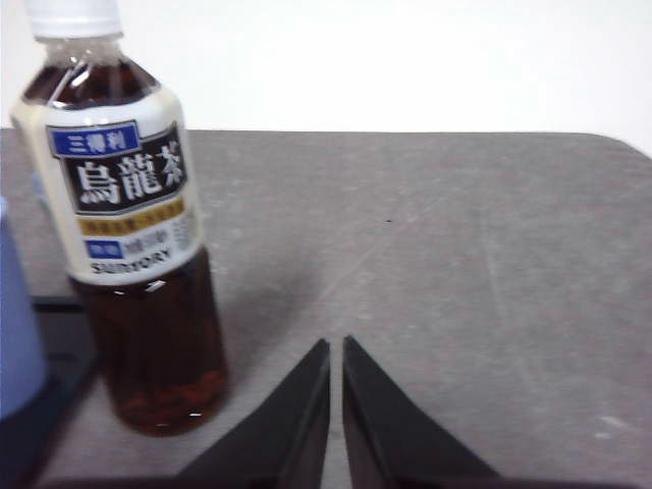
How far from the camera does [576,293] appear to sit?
35.6cm

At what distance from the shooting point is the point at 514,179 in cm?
54.7

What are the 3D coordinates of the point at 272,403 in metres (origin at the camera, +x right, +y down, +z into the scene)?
(-0.012, 0.030, 0.086)

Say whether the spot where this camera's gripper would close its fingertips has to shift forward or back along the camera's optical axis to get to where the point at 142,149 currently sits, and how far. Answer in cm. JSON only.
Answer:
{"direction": "forward", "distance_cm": 5.0}

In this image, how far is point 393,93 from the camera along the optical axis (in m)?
0.662

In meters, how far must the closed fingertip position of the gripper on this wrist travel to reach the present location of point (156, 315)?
0.116

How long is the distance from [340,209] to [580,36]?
426 mm

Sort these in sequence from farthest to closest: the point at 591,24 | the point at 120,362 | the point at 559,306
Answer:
the point at 591,24 → the point at 559,306 → the point at 120,362

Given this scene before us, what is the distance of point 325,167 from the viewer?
1.878 feet

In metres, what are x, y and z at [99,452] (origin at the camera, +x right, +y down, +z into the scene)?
(-0.120, 0.107, 0.235)

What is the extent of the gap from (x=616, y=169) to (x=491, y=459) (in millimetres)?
484

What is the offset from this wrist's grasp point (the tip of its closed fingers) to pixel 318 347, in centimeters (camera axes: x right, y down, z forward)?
(-0.5, -0.3, -0.9)

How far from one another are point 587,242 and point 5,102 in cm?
77.3

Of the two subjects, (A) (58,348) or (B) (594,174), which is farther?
(B) (594,174)

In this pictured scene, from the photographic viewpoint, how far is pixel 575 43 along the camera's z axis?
0.620m

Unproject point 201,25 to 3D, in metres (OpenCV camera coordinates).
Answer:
(-0.178, -0.292, 0.620)

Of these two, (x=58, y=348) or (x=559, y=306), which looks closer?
(x=58, y=348)

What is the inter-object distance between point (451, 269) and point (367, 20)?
0.395m

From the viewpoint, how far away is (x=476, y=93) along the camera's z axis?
65.8cm

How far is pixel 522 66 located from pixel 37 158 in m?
0.632

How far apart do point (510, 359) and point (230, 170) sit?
38.9 centimetres

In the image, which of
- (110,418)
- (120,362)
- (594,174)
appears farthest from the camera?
(594,174)

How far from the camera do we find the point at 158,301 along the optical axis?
203 millimetres

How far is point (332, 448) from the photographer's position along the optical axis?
0.792ft

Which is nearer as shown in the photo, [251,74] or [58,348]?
[58,348]

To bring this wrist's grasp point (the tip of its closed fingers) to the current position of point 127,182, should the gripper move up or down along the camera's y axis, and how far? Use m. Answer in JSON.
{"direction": "up", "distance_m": 0.052}

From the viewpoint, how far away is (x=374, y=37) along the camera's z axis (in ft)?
2.043
